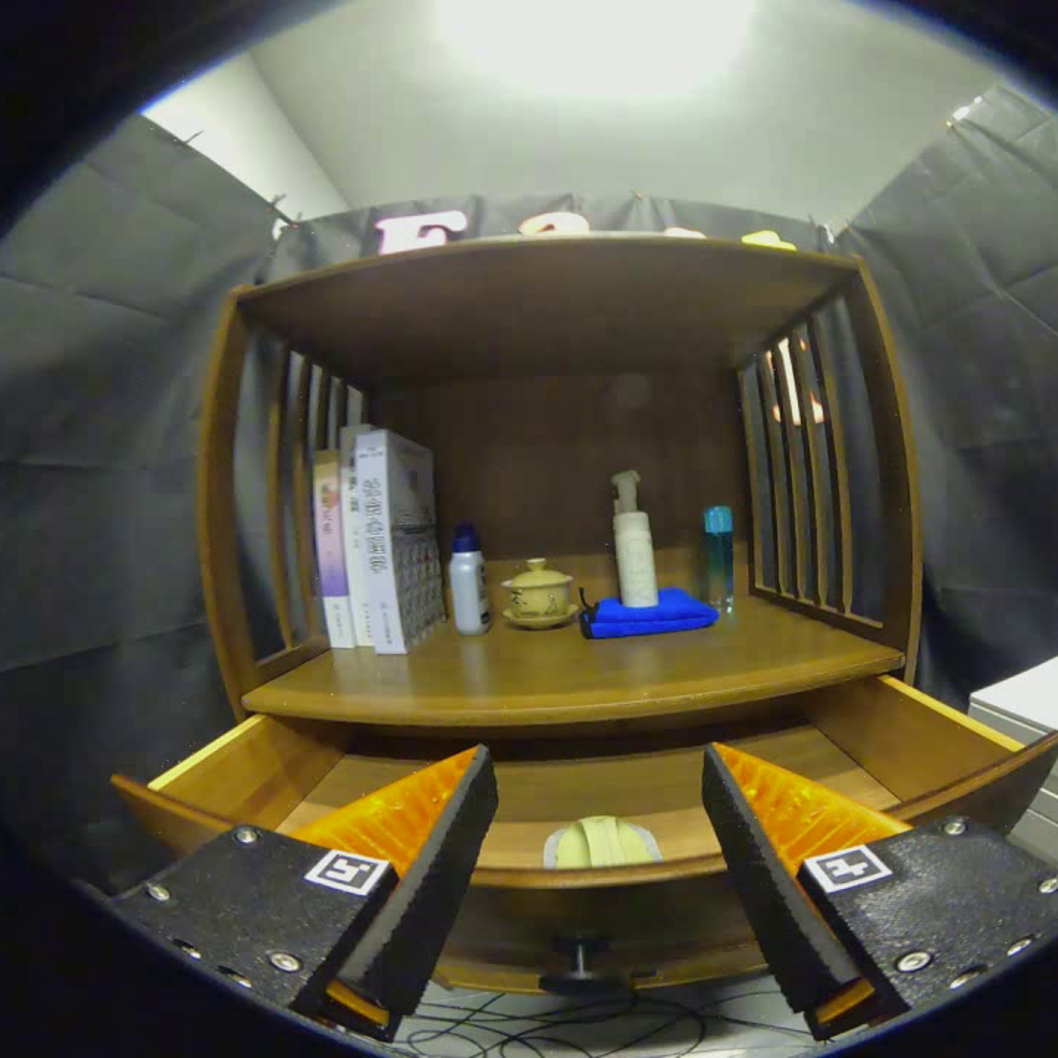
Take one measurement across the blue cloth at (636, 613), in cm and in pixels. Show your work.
Actual size ≈ 12.5 cm
Edge pixels: (590, 619), (708, 605)
Size in pixels = √((708 − 590)² + (619 − 605)²) = 119 px
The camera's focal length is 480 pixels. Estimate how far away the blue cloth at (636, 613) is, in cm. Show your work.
Distance from the camera = focal length × actual size / size in pixels = 480 × 12.5 / 119 = 50.4 cm
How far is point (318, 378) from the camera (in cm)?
44.5
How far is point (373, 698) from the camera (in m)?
0.313
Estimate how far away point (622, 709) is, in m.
0.301
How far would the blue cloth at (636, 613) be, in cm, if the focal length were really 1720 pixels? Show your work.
Distance from the camera = focal length × actual size / size in pixels = 1720 × 12.5 / 119 = 180.7 cm
